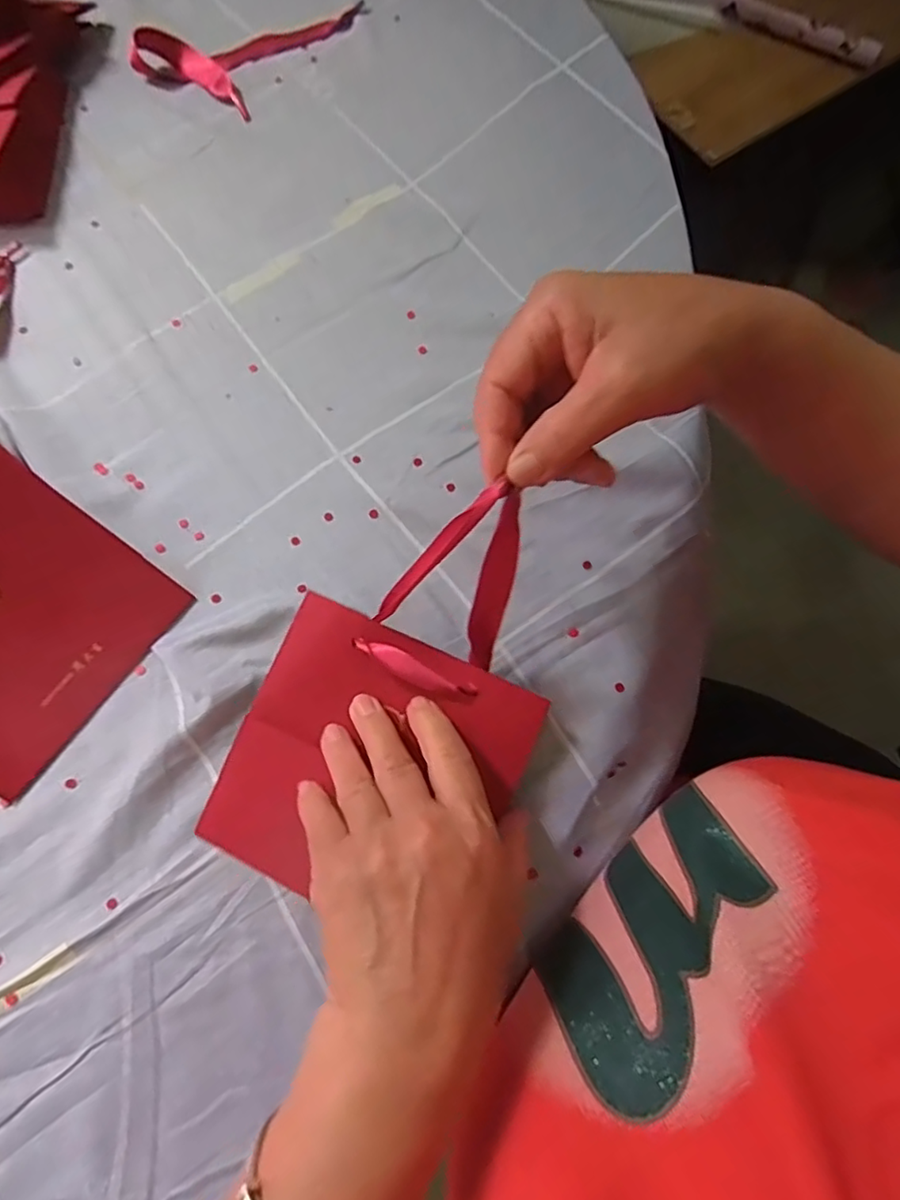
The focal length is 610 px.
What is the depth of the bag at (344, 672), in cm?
30.6
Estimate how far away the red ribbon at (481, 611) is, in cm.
28.0
